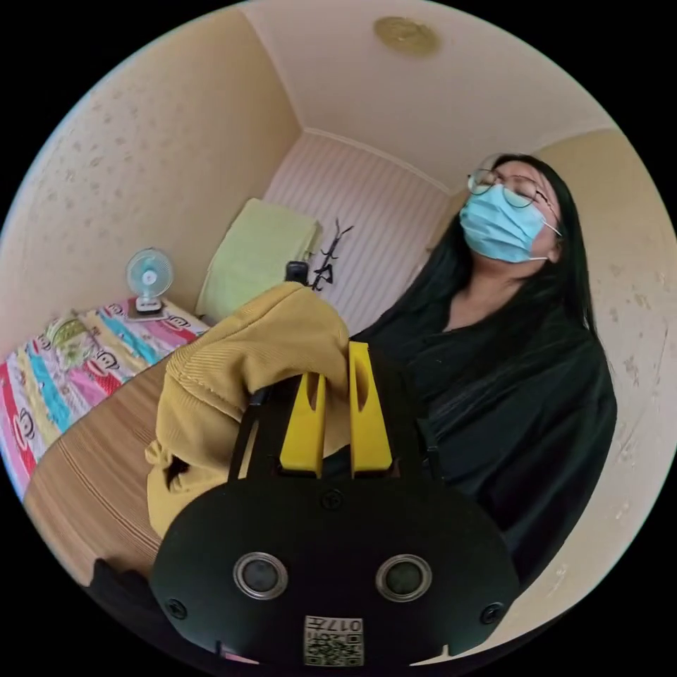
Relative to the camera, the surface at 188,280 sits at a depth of 2.05 metres.
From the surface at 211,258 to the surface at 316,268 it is 1.63 metres.
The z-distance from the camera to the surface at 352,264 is 3.06 metres.
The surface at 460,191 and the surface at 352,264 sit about 2.27 metres from each other.
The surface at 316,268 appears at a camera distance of 3.05 metres.
